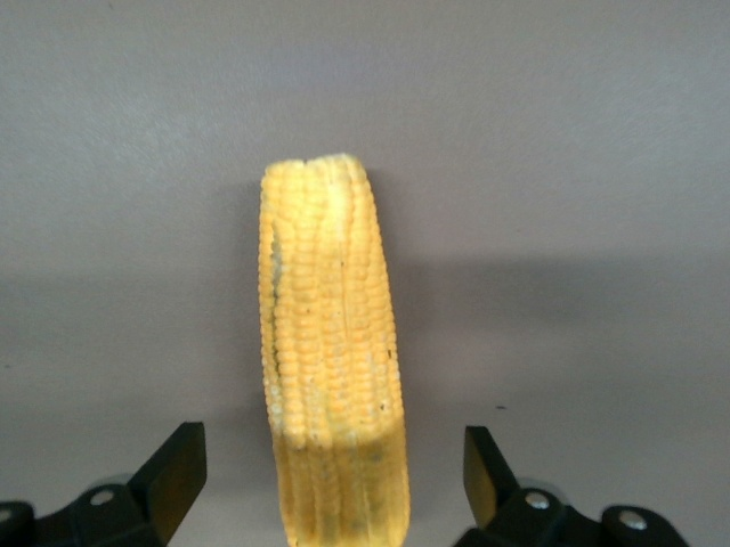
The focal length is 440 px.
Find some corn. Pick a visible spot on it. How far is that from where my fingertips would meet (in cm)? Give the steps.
Where the fingertips would meet: pixel (338, 435), depth ≈ 16.4 cm
Corn: pixel (327, 324), depth ≈ 14.5 cm
Ahead = object depth - fingertip depth = 14.5 - 16.4 = -1.9 cm
Right of the fingertips ≈ -0.2 cm
Down from the fingertips ≈ -4.4 cm
Straight-line distance = √(ahead² + right² + down²) = √((-1.9)² + (-0.2)² + (-4.4)²) = 4.8 cm
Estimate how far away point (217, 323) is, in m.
0.186
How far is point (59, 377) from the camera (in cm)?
18.8
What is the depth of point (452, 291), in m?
0.188
